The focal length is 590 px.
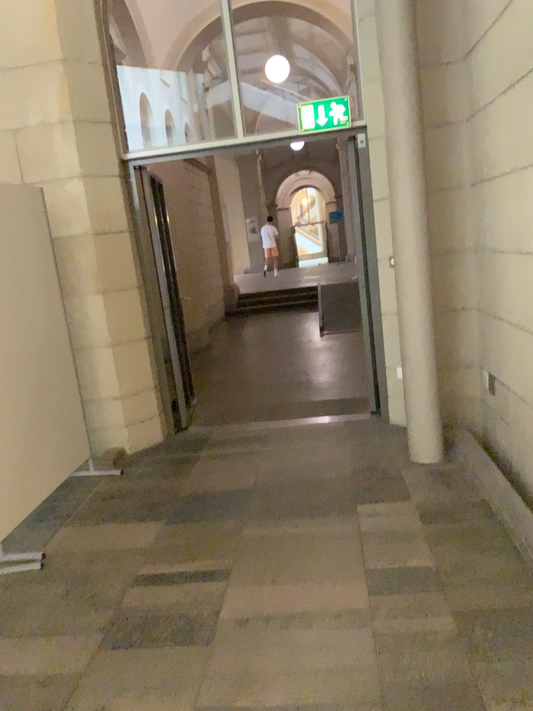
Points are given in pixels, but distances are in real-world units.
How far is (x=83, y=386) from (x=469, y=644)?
3.07 m

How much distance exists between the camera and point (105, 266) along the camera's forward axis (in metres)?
4.31

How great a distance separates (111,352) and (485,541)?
2.83 m

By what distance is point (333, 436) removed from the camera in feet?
14.3

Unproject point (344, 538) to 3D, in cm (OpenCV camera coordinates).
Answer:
(37, 89, 286)

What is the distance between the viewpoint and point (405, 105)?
3305 mm

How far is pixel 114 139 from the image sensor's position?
4246 millimetres

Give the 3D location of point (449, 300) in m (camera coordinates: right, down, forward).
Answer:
(1.23, -0.36, 4.02)

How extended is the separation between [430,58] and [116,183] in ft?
7.64

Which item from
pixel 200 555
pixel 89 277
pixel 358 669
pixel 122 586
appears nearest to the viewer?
pixel 358 669

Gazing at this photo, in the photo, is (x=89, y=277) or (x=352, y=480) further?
(x=89, y=277)

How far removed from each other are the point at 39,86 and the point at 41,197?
0.74 meters

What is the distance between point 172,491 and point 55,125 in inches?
103

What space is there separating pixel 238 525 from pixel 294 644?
100 cm

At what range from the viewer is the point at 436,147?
398 centimetres

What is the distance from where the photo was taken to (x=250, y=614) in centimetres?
237

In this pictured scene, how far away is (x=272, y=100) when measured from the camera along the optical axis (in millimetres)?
4375

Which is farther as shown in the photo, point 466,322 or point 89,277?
point 89,277

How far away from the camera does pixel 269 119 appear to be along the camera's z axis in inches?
169

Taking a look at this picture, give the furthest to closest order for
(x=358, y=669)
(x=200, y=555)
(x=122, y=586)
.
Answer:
(x=200, y=555)
(x=122, y=586)
(x=358, y=669)

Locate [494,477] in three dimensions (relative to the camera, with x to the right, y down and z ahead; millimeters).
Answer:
(1208, 662, 3162)

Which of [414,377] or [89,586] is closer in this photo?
[89,586]

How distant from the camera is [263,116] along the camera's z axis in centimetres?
431
